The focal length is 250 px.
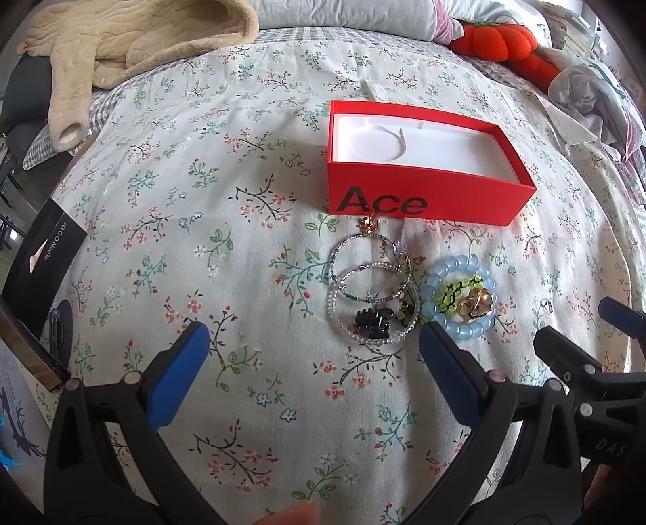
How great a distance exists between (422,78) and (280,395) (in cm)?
49.8

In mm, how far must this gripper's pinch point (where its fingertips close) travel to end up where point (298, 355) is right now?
37

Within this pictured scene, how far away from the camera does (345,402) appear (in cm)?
13.2

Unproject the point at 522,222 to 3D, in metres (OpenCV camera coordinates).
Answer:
(0.219, -0.033, 0.189)

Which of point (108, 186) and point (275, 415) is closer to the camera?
point (275, 415)

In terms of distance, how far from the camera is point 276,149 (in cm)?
23.4

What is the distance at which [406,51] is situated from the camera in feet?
1.15

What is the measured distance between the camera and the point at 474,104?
32.3 centimetres

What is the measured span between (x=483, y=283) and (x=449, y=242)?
0.149 feet

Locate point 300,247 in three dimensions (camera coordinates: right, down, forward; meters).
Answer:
(-0.008, -0.005, 0.190)

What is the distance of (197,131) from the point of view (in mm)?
266

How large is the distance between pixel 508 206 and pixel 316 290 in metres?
0.18

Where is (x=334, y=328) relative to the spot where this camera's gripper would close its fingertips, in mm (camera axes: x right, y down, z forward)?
(15, 15, 30)

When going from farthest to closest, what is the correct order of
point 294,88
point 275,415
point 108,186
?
point 294,88
point 108,186
point 275,415

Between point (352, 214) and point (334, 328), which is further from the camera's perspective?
point (352, 214)

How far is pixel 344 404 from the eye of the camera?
13.2 cm

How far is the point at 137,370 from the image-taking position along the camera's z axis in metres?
0.14

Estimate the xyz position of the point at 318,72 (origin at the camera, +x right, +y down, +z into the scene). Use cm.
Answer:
(1.1, -30.7, 33.7)

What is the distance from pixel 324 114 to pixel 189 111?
21.7cm

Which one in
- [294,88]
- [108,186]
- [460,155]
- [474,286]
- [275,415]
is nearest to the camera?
[275,415]

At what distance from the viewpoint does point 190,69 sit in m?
0.35

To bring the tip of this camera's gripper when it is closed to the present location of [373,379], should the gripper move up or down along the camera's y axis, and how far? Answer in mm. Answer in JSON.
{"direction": "down", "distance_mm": 45}

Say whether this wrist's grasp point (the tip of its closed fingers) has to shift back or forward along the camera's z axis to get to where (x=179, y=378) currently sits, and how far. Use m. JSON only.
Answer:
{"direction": "back", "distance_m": 0.058}

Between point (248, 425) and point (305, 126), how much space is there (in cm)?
28.4

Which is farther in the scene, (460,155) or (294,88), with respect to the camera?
(294,88)

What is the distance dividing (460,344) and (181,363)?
16.6cm

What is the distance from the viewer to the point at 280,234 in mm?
196
